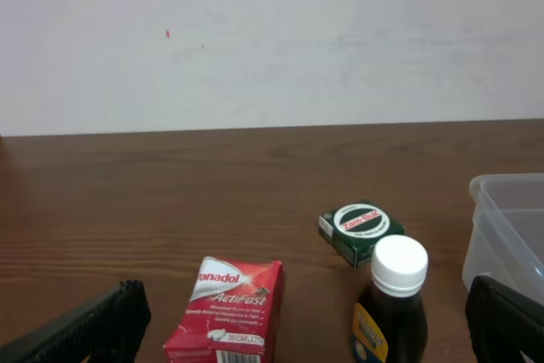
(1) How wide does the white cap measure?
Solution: 2.9 cm
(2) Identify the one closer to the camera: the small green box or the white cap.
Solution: The white cap
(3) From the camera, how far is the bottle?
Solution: 19.7 cm
